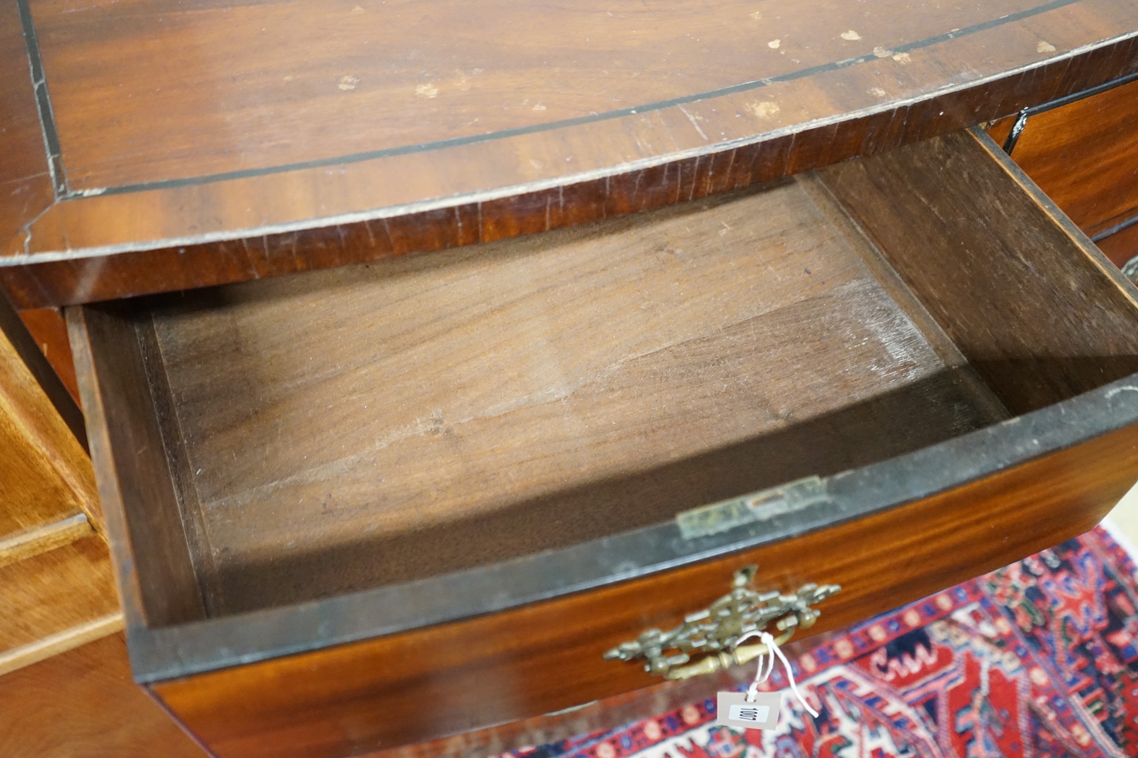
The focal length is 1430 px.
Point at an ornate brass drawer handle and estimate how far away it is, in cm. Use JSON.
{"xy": [725, 630], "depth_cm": 70.7}
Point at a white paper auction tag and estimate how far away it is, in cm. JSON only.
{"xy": [748, 710], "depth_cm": 80.3}
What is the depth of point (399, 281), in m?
0.874
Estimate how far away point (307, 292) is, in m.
0.861
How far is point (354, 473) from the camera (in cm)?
79.5
